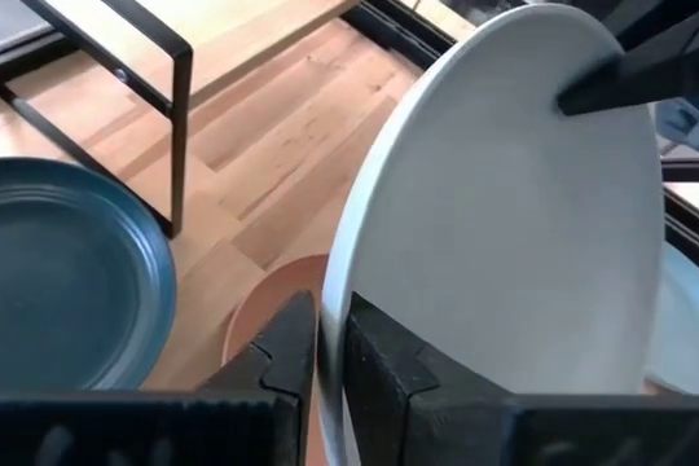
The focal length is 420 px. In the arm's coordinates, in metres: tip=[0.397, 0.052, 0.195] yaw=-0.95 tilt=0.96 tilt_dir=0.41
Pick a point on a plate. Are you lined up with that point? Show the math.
Plate: pixel (25, 285)
Spot straight below the gripper: (330, 309)
Gap right in the picture ≈ -0.139 m
Gap up in the picture ≈ 0.081 m
Picture right, in the arm's axes = (cos(yaw), sin(yaw)) = (cos(-0.95), sin(-0.95)) = (0.582, -0.813)
Picture up, in the arm's axes = (-sin(yaw), cos(yaw)) = (0.813, 0.582)
Move = gap right × picture right + gap up × picture up = -0.139 × (0.582, -0.813) + 0.081 × (0.813, 0.582) = (-0.015, 0.160) m
Target = tip + move = (0.397, 0.052) + (-0.015, 0.160) = (0.382, 0.212) m
Distance to move = √((-0.015)² + 0.160²) = 0.161 m
Lined up (within 0.02 m)? 0.161 ≥ 0.02, so no
